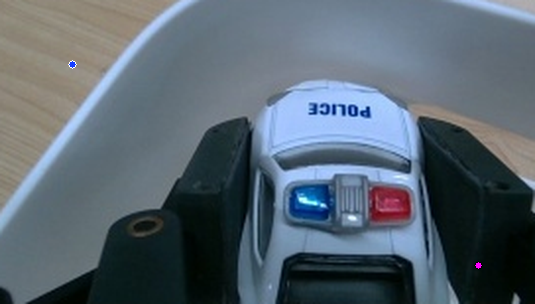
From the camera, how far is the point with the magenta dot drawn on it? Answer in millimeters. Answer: 73 mm
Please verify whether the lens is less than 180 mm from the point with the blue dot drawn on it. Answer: No
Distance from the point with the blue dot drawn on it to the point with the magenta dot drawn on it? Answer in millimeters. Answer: 261 mm
